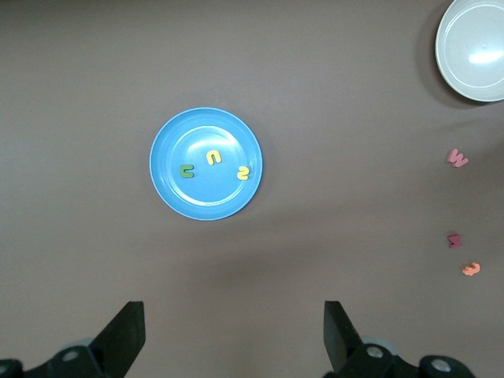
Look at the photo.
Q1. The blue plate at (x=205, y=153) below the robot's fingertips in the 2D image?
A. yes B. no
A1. B

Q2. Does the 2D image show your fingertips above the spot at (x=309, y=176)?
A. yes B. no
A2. B

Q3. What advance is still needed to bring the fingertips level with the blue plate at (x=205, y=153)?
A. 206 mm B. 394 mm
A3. B

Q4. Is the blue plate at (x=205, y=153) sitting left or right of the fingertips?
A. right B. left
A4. B

